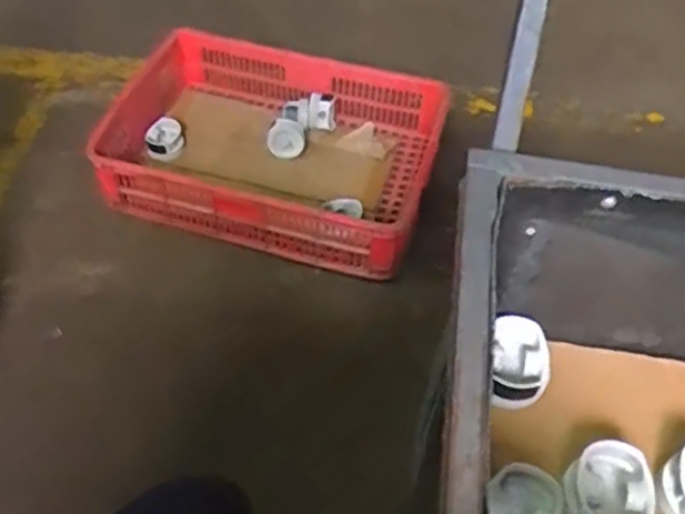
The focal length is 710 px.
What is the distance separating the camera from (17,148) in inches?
56.35

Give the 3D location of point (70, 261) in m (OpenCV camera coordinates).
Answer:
(-0.503, 0.008, 1.304)

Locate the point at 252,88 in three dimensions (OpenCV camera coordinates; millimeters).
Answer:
(-203, -381, 1600)

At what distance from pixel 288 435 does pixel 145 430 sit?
0.267m

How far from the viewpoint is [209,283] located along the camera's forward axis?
4.477 ft

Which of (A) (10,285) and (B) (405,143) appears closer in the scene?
(A) (10,285)

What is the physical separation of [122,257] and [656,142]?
1.250 meters

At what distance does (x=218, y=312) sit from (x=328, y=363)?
0.763ft

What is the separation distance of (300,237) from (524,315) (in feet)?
2.097

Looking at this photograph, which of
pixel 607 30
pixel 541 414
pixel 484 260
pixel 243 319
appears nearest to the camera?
pixel 484 260

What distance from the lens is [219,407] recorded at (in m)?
1.359

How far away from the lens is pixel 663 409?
0.721 m

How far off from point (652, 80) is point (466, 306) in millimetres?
1369

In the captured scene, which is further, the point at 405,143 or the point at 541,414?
the point at 405,143

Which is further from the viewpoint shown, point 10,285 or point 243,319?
point 243,319

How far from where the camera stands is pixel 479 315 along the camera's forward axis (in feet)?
1.636

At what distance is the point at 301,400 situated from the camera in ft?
4.524

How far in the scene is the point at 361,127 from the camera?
1.505 metres

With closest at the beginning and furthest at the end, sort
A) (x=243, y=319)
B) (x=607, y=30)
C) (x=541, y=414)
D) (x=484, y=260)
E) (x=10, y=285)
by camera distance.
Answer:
(x=484, y=260) < (x=541, y=414) < (x=10, y=285) < (x=243, y=319) < (x=607, y=30)

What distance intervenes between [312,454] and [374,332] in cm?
26.7

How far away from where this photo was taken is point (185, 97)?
160.2 centimetres

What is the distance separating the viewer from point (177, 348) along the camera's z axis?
1.361 metres

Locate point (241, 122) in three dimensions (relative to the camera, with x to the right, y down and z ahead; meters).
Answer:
(-0.221, -0.293, 1.545)
